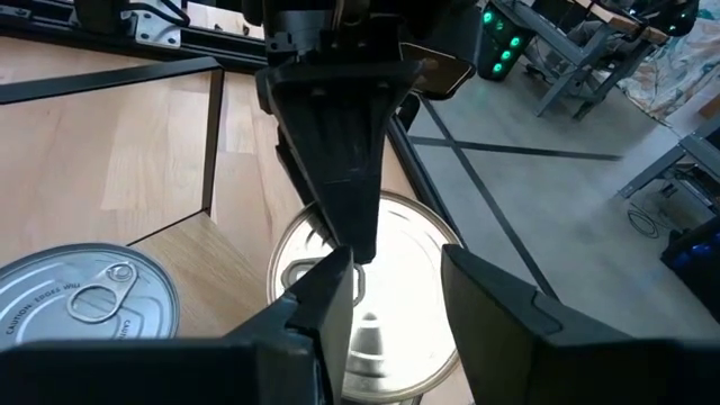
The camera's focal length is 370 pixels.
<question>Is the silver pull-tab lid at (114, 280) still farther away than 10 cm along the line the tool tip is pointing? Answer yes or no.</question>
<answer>No</answer>
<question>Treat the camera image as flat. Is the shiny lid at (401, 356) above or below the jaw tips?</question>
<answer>Below</answer>
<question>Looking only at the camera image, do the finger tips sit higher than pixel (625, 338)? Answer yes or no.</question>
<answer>Yes</answer>
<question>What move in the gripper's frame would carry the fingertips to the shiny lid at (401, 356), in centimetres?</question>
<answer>Right by 0.6 cm, down by 5.0 cm, forward by 1.5 cm</answer>
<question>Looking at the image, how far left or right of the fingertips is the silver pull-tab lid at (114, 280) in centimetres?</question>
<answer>Left by 13.5 cm</answer>
